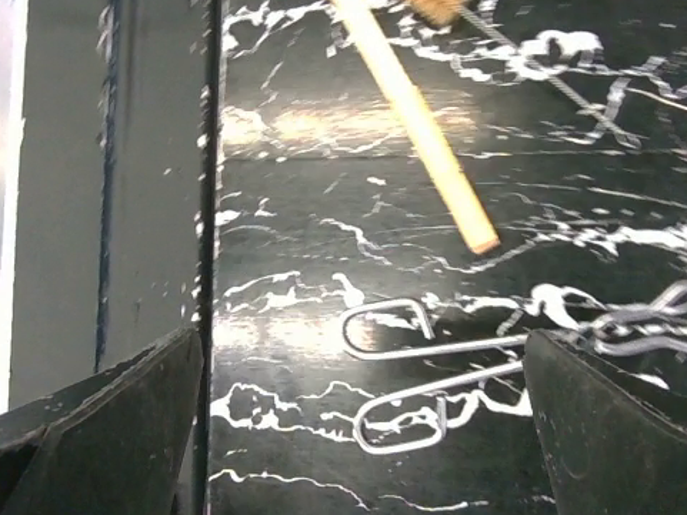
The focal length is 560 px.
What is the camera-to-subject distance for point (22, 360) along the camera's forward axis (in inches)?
13.14

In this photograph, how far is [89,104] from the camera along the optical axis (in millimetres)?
336

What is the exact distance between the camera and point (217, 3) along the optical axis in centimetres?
32.9

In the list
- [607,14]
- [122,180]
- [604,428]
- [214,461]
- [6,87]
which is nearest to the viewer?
[604,428]

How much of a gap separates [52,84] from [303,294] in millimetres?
202

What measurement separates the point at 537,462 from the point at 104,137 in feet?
0.972

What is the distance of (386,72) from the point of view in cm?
29.4

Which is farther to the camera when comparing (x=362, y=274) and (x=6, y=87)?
(x=6, y=87)

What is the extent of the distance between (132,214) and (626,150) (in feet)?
0.881

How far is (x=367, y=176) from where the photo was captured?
299 mm

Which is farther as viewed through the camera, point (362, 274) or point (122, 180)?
point (122, 180)

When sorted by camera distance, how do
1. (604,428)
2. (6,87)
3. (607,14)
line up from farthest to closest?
1. (6,87)
2. (607,14)
3. (604,428)

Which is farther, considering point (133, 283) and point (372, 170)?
point (133, 283)

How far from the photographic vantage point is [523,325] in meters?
0.275

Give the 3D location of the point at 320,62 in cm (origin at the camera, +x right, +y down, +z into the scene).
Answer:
(-1.2, -10.8, 31.1)

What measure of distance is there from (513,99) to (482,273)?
0.091 m

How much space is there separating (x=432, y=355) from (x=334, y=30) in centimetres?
18.4

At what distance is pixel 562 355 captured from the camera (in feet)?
0.386

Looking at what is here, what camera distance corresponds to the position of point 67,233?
33.3 centimetres

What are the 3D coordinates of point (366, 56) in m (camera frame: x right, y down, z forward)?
(0.012, -0.107, 0.300)

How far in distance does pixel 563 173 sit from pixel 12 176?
1.046 feet

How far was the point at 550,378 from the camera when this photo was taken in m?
0.123

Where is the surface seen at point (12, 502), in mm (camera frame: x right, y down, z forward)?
(-42, 31, 71)
